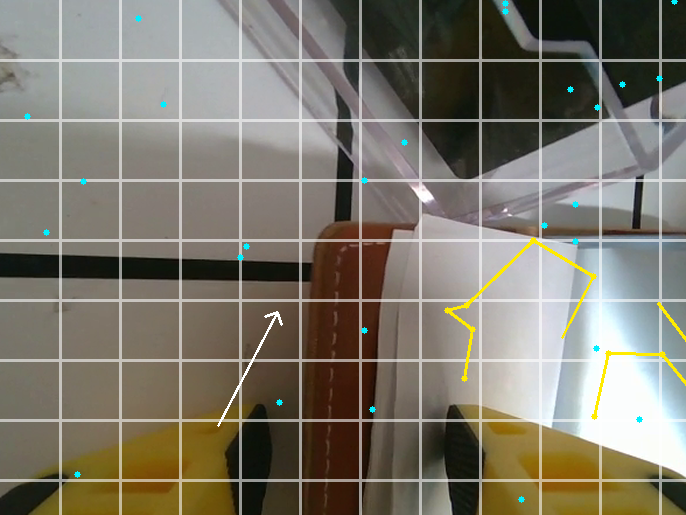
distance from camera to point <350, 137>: 0.10 m.
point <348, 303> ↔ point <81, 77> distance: 0.06 m.
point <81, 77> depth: 0.08 m.
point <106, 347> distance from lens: 0.08 m.
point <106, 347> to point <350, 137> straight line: 0.06 m.
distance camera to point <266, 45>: 0.09 m.
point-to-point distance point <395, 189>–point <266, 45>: 0.04 m.
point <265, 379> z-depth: 0.09 m.
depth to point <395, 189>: 0.11 m.
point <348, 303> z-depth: 0.08 m.
